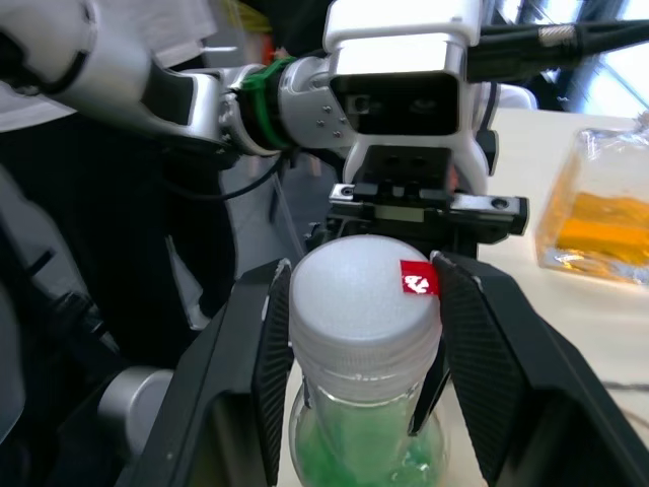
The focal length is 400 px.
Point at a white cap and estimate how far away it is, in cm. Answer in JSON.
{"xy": [363, 335], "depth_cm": 8.7}
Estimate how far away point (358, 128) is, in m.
0.15
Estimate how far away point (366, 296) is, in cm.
9.5
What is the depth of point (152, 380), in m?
0.40
